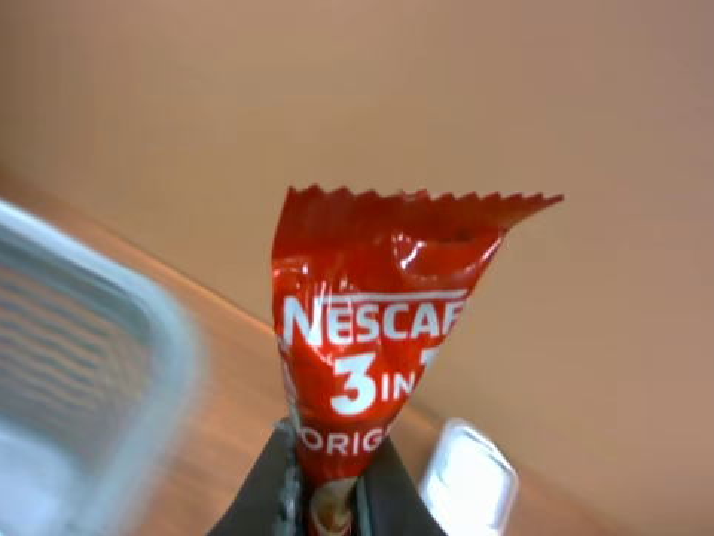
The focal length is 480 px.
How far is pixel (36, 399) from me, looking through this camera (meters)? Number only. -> 0.409
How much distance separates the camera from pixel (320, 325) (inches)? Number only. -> 2.6
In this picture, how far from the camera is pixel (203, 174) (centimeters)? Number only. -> 57.9
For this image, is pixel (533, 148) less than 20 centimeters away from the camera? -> nope
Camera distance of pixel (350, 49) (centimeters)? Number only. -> 45.1
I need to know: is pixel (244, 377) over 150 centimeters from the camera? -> nope
